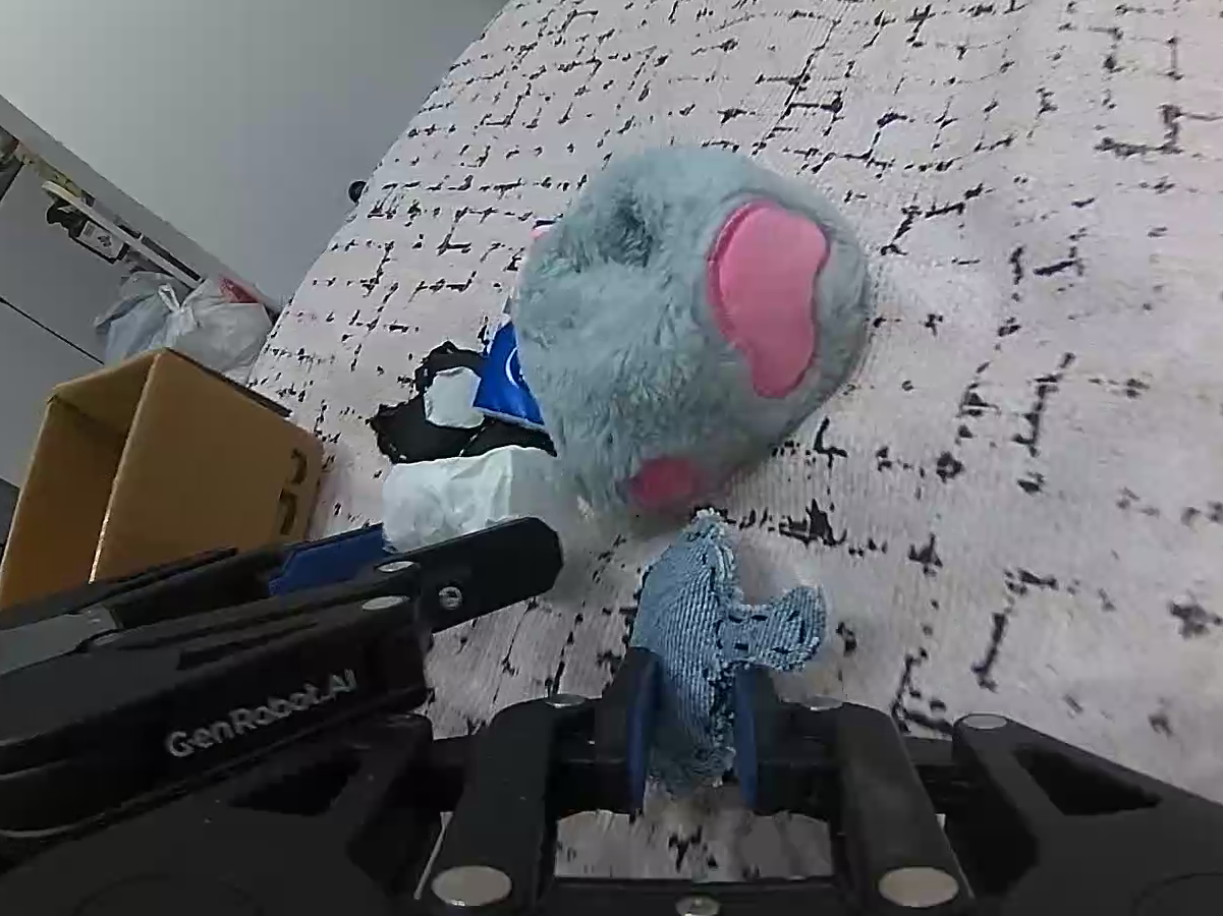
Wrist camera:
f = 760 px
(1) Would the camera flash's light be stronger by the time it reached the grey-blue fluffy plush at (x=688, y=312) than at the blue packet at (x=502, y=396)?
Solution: yes
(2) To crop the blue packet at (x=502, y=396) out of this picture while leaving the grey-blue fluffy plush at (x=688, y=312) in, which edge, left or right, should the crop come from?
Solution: left
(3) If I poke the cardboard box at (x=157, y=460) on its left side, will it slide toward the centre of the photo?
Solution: yes
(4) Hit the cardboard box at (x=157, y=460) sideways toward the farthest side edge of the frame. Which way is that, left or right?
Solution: right
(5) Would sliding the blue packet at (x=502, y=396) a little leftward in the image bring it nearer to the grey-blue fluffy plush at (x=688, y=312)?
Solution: no
